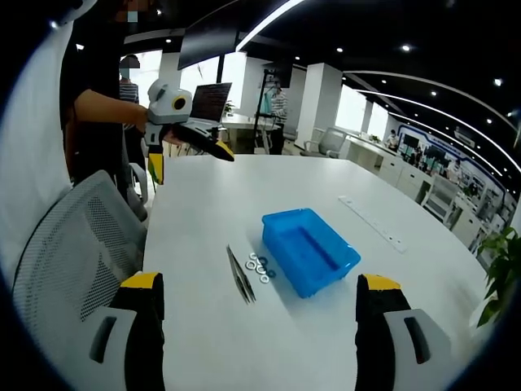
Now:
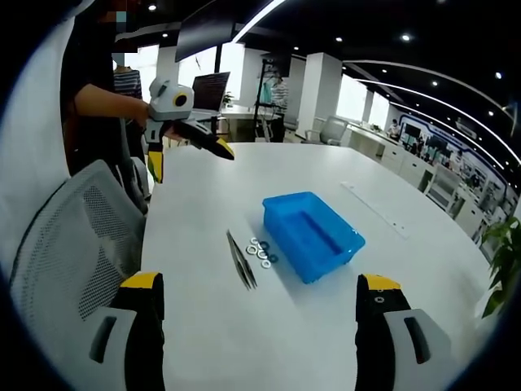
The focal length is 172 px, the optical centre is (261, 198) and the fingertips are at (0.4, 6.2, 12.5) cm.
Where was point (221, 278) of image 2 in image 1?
[220, 291]
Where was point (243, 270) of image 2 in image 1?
[243, 285]
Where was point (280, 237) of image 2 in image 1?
[278, 253]
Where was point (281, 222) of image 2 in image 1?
[279, 239]
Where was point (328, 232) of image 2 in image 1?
[325, 248]
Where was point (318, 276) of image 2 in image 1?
[315, 291]
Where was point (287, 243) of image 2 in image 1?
[285, 258]
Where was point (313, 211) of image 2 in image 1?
[311, 227]
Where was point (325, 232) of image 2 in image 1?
[322, 248]
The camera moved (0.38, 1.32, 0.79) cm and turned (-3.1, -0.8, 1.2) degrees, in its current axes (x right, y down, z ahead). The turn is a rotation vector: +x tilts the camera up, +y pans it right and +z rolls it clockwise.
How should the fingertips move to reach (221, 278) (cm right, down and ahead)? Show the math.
Match in image 1: (220, 291)
Lens distortion: too large to triangulate
Depth by eye ≈ 22.5 cm
Right of the camera ≈ -5.9 cm
Down from the camera ≈ 11.6 cm
Offset = (right, down, depth) − fingertips = (-5.9, 11.6, 22.5) − (0.4, 6.2, 12.5) = (-6.3, 5.4, 10.0) cm
Is that point where the fingertips would close? no
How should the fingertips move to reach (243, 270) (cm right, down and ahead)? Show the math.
Match in image 1: (243, 285)
Lens distortion: small
With the camera's turn undone = (243, 285) rotated by (3.1, 0.8, -1.2) degrees = (248, 274)
Shift in x = 248 − 243 = 5 px, too small to triangulate
Depth by eye ≈ 24.4 cm
Right of the camera ≈ -2.7 cm
Down from the camera ≈ 10.9 cm
Offset = (right, down, depth) − fingertips = (-2.7, 10.9, 24.4) − (0.4, 6.2, 12.5) = (-3.1, 4.7, 11.9) cm
Is that point where the fingertips would close? no
